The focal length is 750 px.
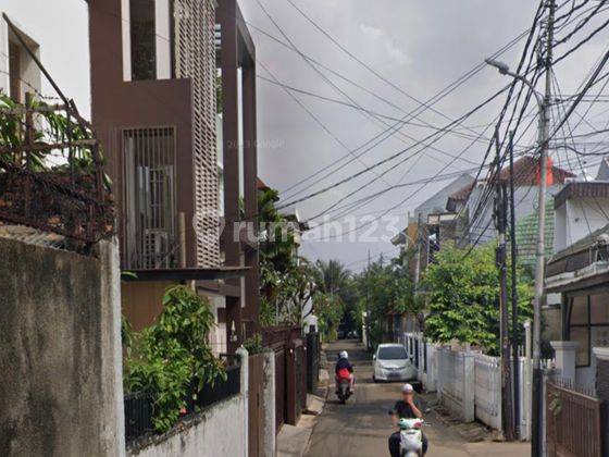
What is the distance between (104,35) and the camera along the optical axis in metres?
11.1

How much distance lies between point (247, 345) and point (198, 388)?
5.59 metres

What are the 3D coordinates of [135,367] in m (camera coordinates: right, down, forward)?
(-1.64, 1.34, 7.28)

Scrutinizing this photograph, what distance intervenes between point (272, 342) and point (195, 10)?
6922 millimetres

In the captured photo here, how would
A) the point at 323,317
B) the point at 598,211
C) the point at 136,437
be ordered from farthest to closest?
1. the point at 323,317
2. the point at 598,211
3. the point at 136,437

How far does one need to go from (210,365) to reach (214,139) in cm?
576

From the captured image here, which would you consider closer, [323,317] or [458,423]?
[458,423]

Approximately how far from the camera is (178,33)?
40.4 ft

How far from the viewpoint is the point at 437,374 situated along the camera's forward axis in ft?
79.9

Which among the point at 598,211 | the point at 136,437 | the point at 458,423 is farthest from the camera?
the point at 598,211

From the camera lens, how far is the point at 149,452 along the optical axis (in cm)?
652

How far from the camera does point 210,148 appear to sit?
1301 cm

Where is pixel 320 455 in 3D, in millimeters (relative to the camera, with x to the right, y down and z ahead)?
(288, 4156, 13817)

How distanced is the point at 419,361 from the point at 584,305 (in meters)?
15.6

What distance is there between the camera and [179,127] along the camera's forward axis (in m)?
11.4

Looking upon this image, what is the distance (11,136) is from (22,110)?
26.9 inches

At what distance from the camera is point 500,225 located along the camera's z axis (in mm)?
15219

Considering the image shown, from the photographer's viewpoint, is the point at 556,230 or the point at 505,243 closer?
the point at 505,243

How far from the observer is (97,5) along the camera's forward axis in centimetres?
1095

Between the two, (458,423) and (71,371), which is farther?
(458,423)

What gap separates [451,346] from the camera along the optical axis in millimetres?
21973

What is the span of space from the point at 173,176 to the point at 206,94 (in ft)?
8.37

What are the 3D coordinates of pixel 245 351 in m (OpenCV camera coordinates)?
(-0.90, 1.87, 11.42)
